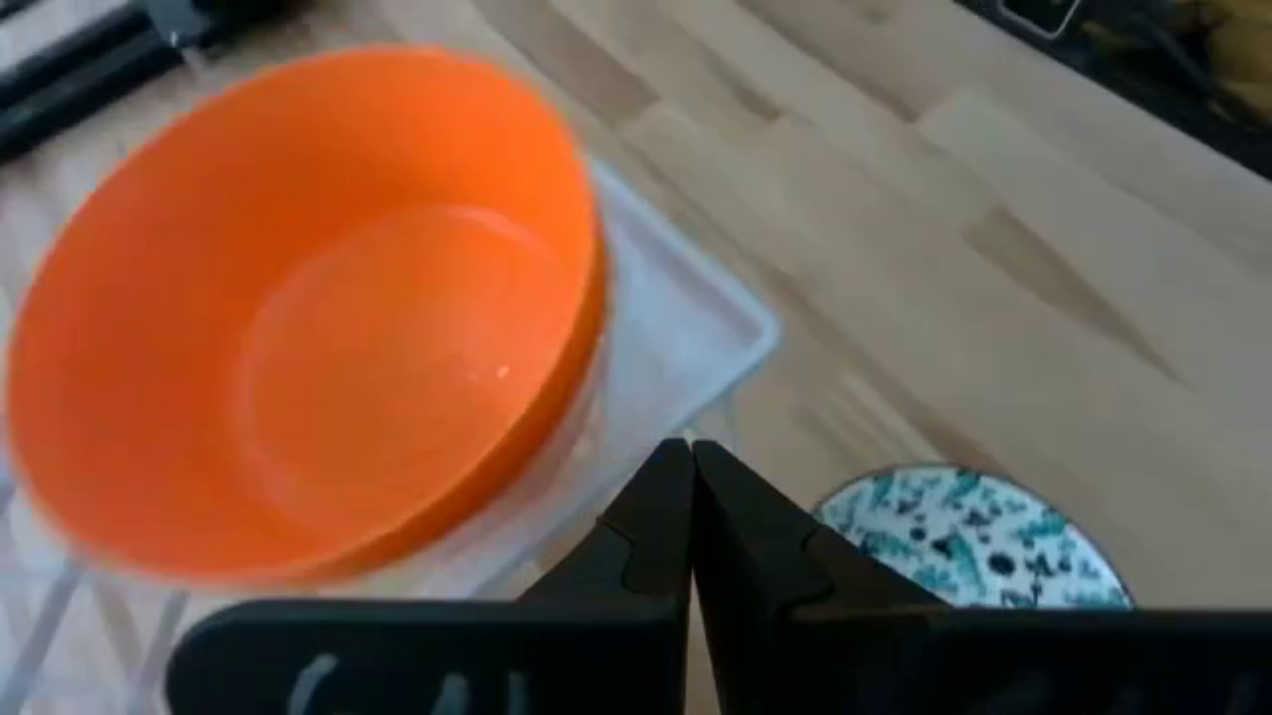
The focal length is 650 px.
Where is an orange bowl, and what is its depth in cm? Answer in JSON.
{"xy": [301, 378], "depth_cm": 16.2}
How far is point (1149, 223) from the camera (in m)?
0.330
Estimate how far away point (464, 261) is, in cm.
16.8
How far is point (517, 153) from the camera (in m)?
0.150
